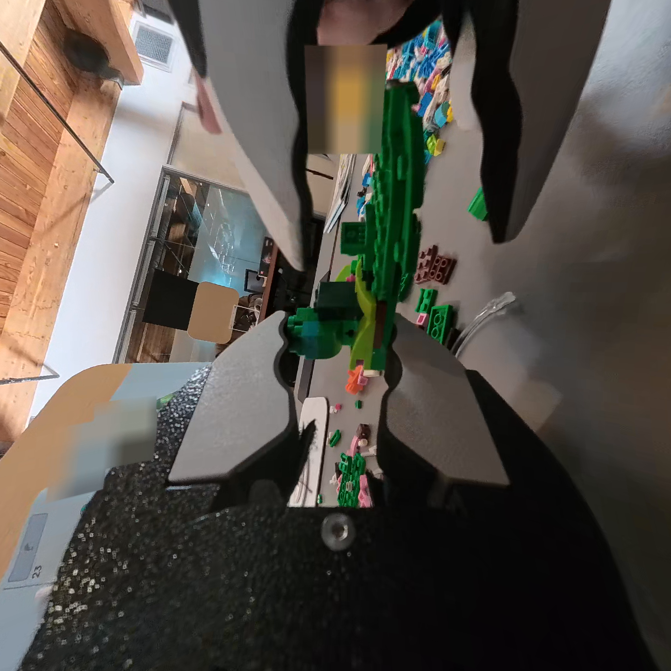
Please determine how far apart the spot at pixel (594, 205) and the spot at pixel (93, 358) are. Use centimeters. Number only. Answer: 436.9
For my depth test, please say which of the spot at pixel (175, 246) and the spot at pixel (594, 205) is the farther object. Answer: spot at pixel (175, 246)
Find which of the spot at pixel (93, 358) and the spot at pixel (513, 358) lies farther from the camera. Answer: spot at pixel (93, 358)
Please estimate how far the spot at pixel (513, 358) lies from the spot at pixel (416, 414). Use centimeters. Number only. Answer: 6.6
